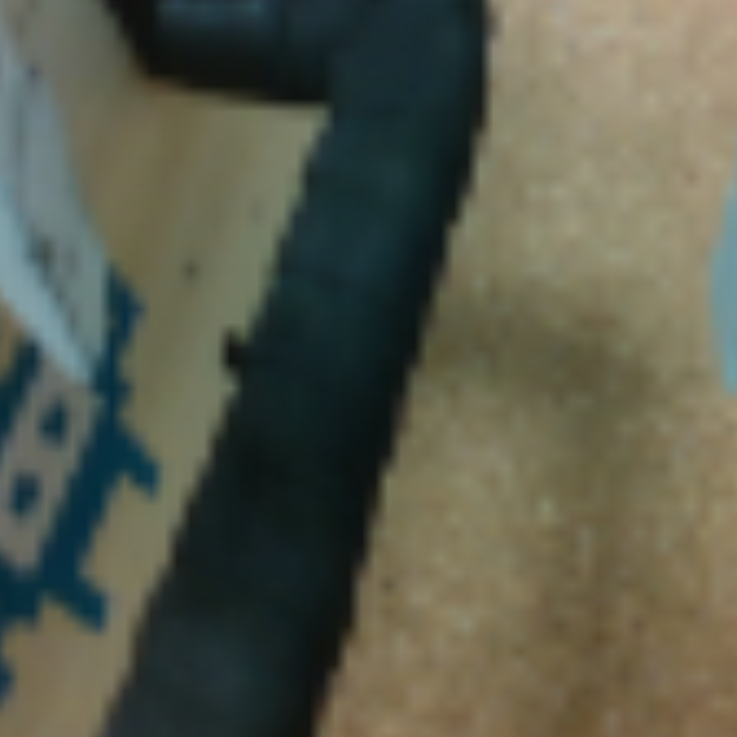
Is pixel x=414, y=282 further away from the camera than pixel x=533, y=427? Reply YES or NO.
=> NO.
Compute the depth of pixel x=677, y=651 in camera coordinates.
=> 346 millimeters.
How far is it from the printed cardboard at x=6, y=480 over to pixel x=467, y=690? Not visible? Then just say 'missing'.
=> 140 millimeters.
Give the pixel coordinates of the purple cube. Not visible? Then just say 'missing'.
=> missing
